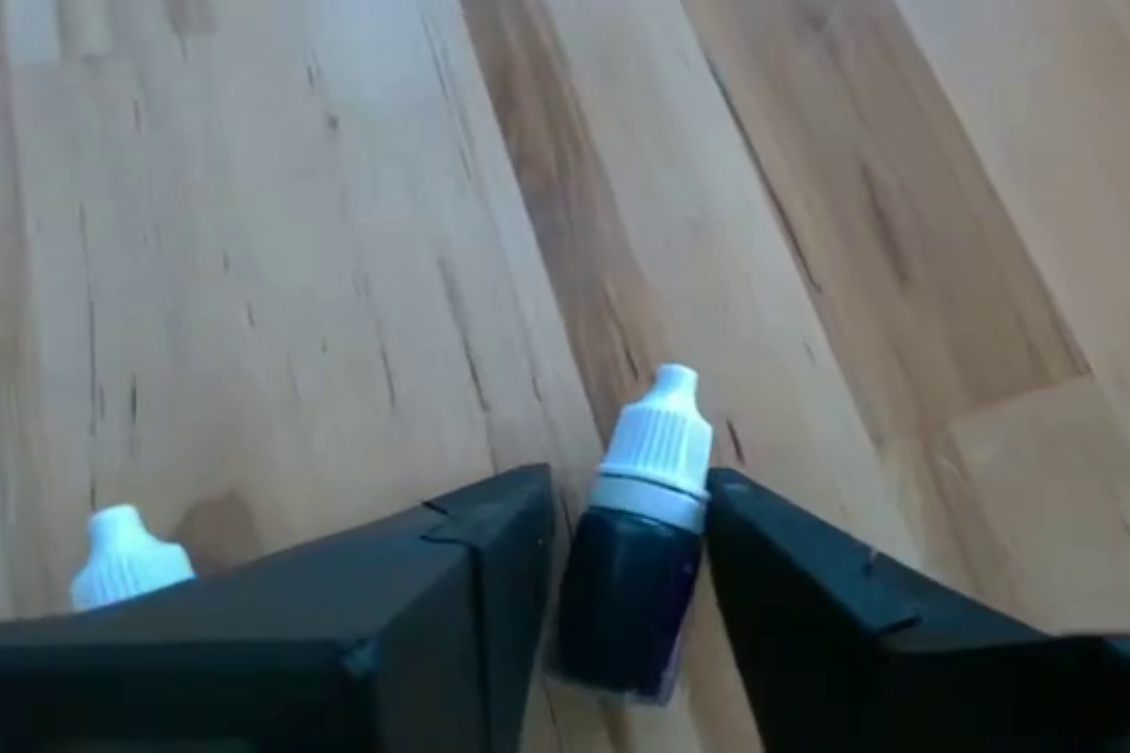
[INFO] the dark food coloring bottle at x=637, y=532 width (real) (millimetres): 15
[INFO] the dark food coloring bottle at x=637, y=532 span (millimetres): 40
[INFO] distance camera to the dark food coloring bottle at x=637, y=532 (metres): 0.08
